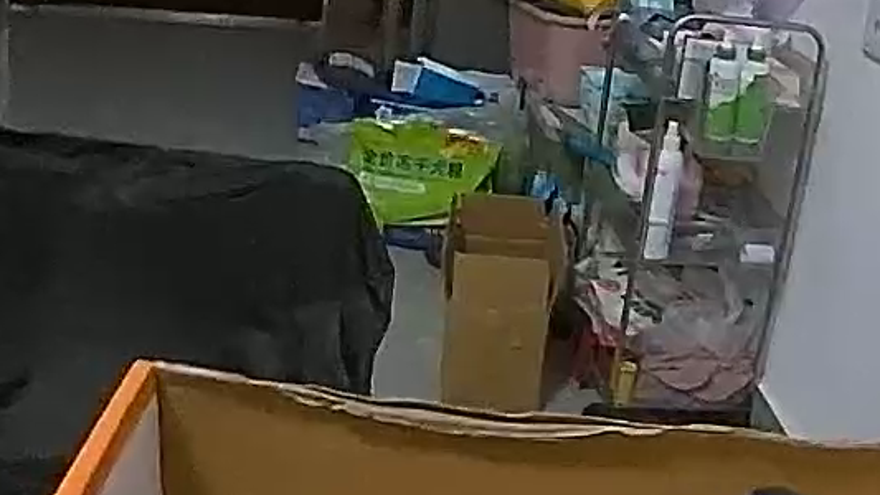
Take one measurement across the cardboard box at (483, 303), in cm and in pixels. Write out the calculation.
True size ≈ 17.0 cm
Opposite edges: (446, 302), (552, 305)
Size in pixels = √((552 - 446)² + (305 - 302)²) = 106 px
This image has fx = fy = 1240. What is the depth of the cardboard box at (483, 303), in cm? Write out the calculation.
Depth = focal length × true size / size in pixels = 1240 × 17.0 / 106 = 198.9 cm
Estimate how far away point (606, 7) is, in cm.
229.8
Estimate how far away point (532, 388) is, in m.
1.961
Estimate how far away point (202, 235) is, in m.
1.032
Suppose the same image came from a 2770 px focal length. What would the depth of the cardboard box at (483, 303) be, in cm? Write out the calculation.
Depth = focal length × true size / size in pixels = 2770 × 17.0 / 106 = 444.2 cm
